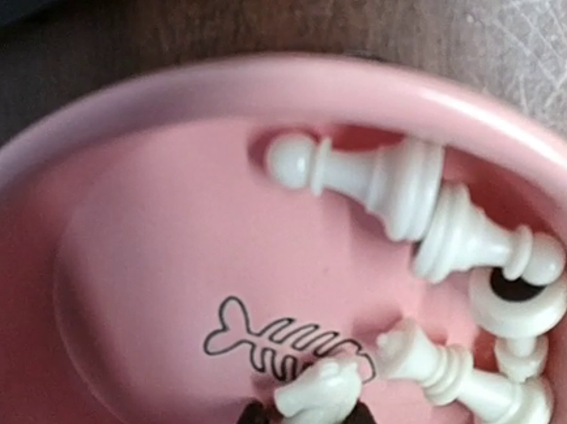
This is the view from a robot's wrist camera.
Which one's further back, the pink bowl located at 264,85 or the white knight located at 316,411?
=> white knight
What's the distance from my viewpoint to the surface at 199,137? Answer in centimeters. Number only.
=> 6.6
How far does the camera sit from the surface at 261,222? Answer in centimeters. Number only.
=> 7.2
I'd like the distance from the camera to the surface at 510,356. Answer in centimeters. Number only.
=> 7.5
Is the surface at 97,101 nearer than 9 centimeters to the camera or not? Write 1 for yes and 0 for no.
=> 1
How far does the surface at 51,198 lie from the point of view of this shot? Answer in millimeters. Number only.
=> 62
